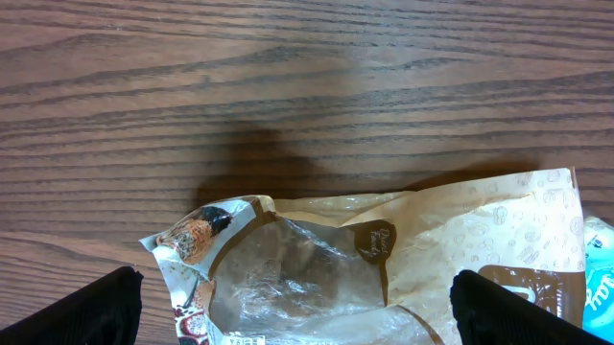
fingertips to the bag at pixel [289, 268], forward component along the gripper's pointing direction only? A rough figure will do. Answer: About 0.04m along the axis.
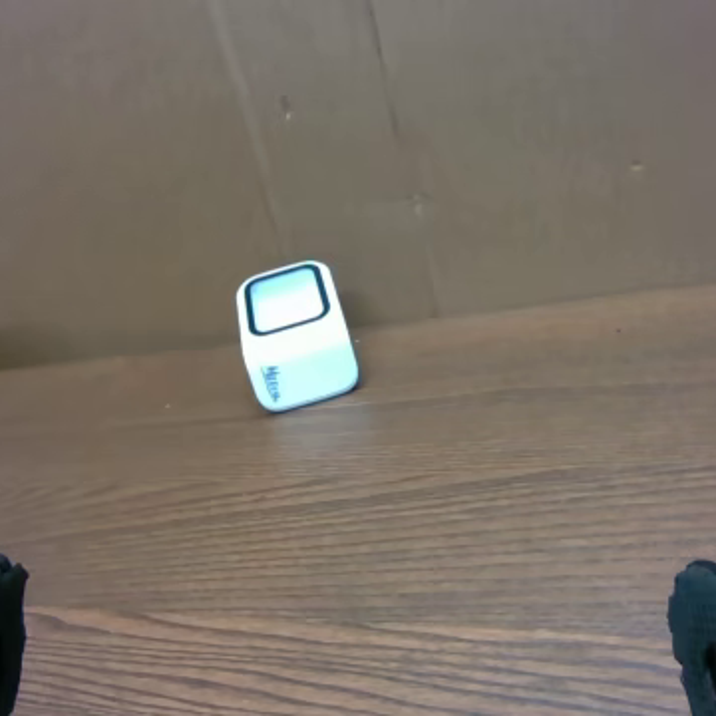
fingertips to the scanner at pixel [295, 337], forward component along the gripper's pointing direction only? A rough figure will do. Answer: About 0.42m along the axis.
